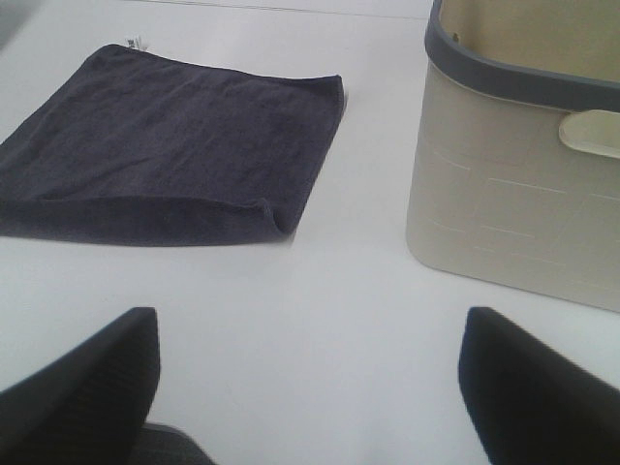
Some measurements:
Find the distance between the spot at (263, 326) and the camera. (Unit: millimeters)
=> Somewhere near 384 mm.
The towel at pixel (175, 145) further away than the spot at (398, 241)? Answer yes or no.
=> yes
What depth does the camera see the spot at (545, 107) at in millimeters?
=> It's 249 mm away.
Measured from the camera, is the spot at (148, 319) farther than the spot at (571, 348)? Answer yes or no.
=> no
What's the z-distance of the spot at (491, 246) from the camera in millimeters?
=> Approximately 363 mm.
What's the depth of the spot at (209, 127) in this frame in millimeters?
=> The camera is 537 mm from the spot at (209, 127).
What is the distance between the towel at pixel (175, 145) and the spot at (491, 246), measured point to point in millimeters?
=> My estimate is 333 mm.
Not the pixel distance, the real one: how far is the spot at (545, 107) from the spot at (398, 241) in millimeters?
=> Roughly 205 mm.
